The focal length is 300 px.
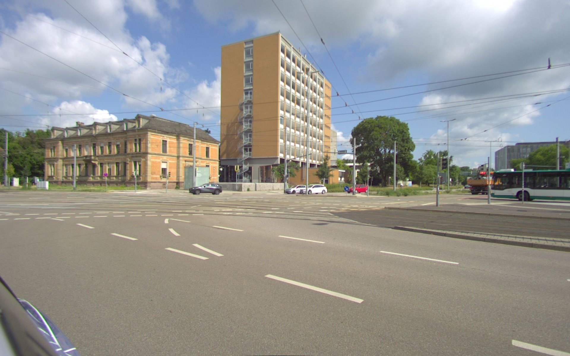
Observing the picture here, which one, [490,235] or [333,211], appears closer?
[490,235]

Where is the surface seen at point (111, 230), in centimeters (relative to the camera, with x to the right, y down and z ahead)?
(-517, 159, 905)

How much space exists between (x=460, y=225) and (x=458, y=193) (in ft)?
148

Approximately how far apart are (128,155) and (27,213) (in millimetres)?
45671

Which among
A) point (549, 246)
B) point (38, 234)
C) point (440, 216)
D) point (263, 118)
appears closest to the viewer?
point (549, 246)

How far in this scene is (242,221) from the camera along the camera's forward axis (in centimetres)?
1185

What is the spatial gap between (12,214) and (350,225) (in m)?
15.1

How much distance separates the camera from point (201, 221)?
38.3 feet

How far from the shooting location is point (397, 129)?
76.1m

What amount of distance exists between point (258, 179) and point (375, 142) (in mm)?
31741

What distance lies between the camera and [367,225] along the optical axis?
10920 mm

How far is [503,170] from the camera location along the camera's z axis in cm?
3015

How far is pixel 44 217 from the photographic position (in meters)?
12.6

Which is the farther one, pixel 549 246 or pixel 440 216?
pixel 440 216

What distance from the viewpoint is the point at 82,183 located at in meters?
64.2

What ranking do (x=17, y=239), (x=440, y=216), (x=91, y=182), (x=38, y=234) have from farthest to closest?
(x=91, y=182) > (x=440, y=216) > (x=38, y=234) > (x=17, y=239)

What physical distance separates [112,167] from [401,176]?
61255 mm

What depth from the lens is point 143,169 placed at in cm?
5427

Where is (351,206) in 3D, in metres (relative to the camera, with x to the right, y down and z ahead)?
(4.94, 1.97, 20.53)

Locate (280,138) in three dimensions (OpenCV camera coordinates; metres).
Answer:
(-0.15, -9.48, 74.44)

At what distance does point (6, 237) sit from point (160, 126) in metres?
54.0

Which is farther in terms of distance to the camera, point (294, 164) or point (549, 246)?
point (294, 164)

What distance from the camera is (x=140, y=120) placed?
55272mm
